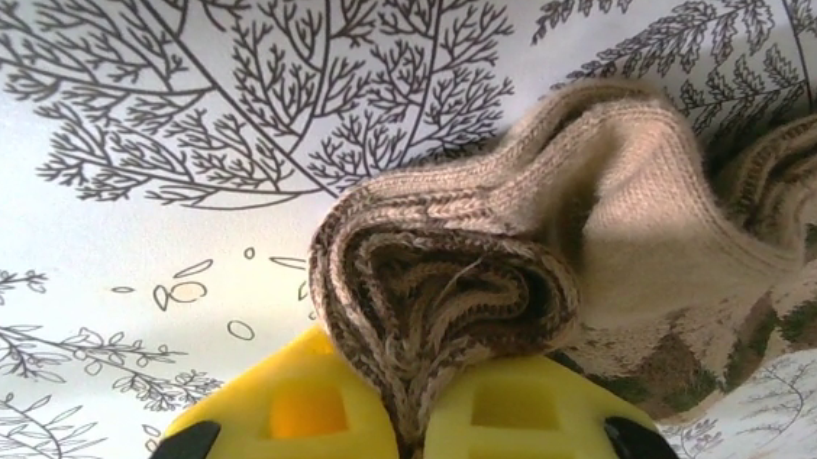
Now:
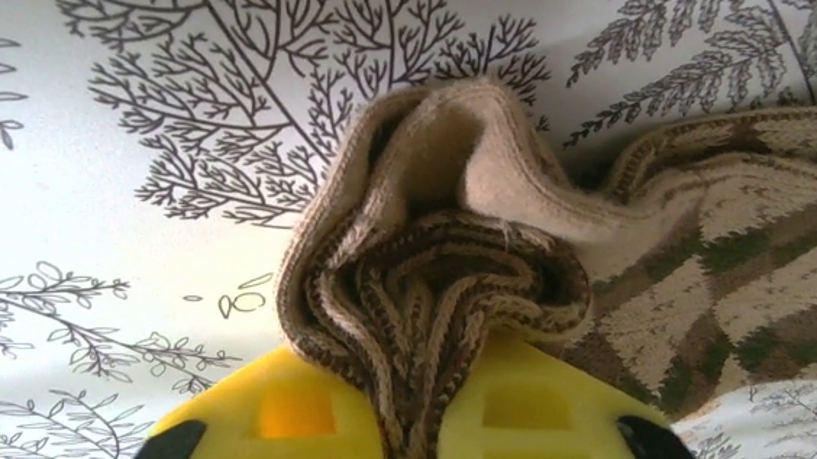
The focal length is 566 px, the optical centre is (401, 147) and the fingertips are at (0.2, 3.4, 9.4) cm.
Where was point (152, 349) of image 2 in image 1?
[84, 346]
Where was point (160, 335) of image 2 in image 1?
[90, 331]
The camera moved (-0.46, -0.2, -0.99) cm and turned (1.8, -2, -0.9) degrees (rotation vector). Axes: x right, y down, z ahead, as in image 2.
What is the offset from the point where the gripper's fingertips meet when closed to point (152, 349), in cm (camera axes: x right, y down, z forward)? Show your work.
Same point in image 1: (84, 346)
Lens distortion: small
With the camera's turn undone = (84, 346) rotated by (-1.8, 2, 0.9) degrees = (103, 357)
Shift in x = 103 - 152 = -49 px
Pixels from centre = 103 - 401 = -298 px
Depth = (focal length * move right - pixels from centre * move ahead) / shift = (566 * (-0.46) - (-298) * (-0.99)) / (-49) = (-260.36 - 295.02) / (-49) = -555.38 / (-49) = 11.3 cm
Right of the camera = (x - centre x) * depth / focal length = (152 - 401) * 11.3 / 566 = -5.0 cm
Down from the camera = (y - centre y) * depth / focal length = (349 - 147) * 11.3 / 566 = 4.0 cm
From the fingertips = (right, down, depth) - fingertips = (-5.0, 4.0, 11.3) - (0.2, 3.4, 9.4) = (-5.2, 0.6, 1.9) cm
Between the fingers? no
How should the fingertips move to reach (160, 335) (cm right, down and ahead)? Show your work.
Same point in image 1: (90, 331)
Lens distortion: small
With the camera's turn undone = (90, 331) rotated by (-1.8, 2, 0.9) degrees = (109, 343)
Shift in x = 109 - 160 = -51 px
Pixels from centre = 109 - 401 = -292 px
Depth = (focal length * move right - pixels from centre * move ahead) / shift = (566 * (-0.46) - (-292) * (-0.99)) / (-51) = (-260.36 - 289.08) / (-51) = -549.44 / (-51) = 10.8 cm
Right of the camera = (x - centre x) * depth / focal length = (160 - 401) * 10.8 / 566 = -4.6 cm
Down from the camera = (y - centre y) * depth / focal length = (335 - 147) * 10.8 / 566 = 3.6 cm
From the fingertips = (right, down, depth) - fingertips = (-4.6, 3.6, 10.8) - (0.2, 3.4, 9.4) = (-4.8, 0.2, 1.4) cm
Between the fingers? maybe
